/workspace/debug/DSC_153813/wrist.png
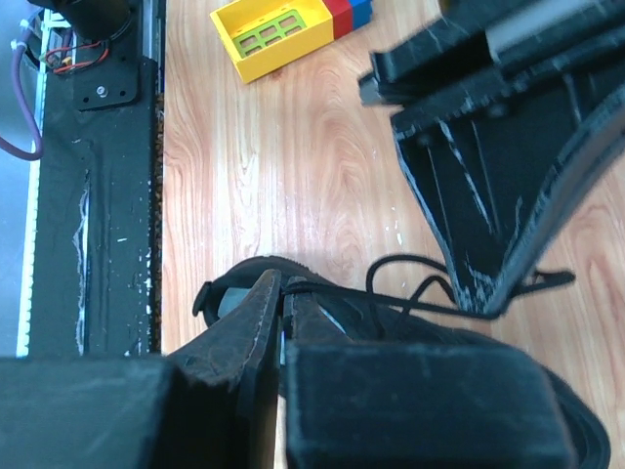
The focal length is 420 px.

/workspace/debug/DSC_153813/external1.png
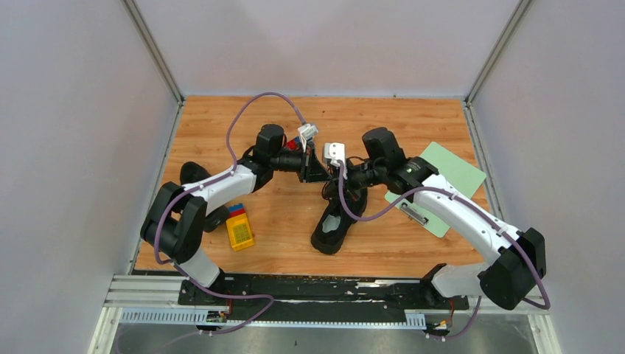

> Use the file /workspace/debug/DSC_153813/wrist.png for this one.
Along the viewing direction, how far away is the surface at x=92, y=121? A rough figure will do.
414 millimetres
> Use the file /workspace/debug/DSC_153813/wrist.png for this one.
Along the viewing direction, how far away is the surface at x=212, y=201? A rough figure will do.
383 millimetres
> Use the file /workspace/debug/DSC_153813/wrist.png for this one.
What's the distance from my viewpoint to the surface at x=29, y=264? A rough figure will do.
389 millimetres
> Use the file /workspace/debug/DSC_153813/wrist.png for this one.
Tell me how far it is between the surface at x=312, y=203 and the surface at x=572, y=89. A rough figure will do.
263 millimetres
